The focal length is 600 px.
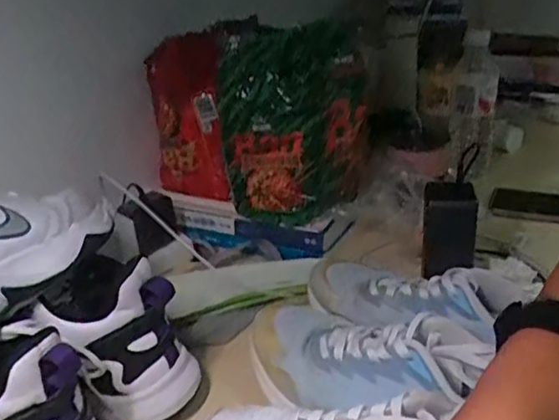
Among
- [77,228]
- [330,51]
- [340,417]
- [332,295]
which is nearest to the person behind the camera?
[340,417]

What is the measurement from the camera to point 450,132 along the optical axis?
0.952 meters

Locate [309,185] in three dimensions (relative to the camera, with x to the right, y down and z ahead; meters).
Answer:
(0.036, -0.030, 0.731)

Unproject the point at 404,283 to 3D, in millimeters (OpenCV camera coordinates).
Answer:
(117, 69, 567)

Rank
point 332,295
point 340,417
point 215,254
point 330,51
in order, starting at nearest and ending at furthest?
point 340,417 → point 332,295 → point 330,51 → point 215,254

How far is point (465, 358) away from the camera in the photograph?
1.493 ft

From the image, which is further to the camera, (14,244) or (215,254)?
(215,254)

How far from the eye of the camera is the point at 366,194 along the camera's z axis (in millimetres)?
796

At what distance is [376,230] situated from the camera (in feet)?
2.642

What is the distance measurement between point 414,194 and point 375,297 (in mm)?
228

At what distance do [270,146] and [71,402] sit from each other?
0.386 metres

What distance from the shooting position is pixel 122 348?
19.13 inches

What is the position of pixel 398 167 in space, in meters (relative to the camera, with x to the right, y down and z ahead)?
(0.157, -0.056, 0.798)

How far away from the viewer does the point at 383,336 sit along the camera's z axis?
19.04 inches

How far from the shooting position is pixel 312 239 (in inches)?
28.97

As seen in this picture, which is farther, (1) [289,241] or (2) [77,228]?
(1) [289,241]

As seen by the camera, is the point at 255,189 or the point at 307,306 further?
the point at 255,189

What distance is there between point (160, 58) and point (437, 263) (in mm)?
429

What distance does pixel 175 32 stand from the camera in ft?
2.422

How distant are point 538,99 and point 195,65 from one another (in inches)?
30.99

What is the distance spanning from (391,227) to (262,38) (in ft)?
0.959

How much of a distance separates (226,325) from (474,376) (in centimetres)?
26.5

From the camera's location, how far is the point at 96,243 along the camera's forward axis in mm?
530
